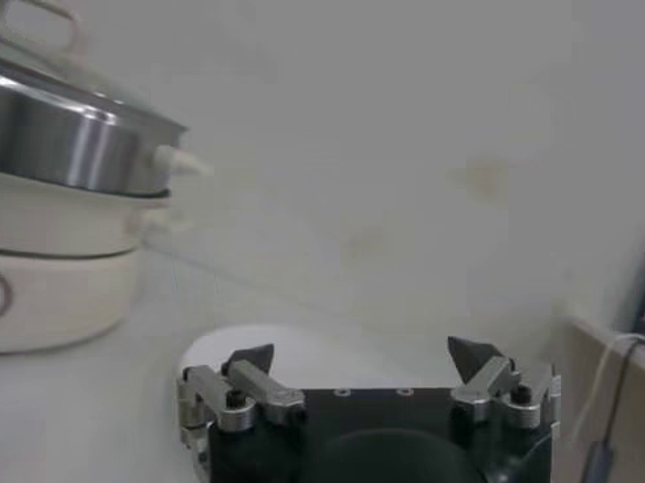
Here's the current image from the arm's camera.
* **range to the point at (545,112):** 0.686m
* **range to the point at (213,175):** 0.721m
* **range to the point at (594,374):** 0.650m
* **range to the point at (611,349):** 0.613m
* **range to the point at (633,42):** 0.665m
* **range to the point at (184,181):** 0.725m
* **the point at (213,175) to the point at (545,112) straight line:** 0.552m
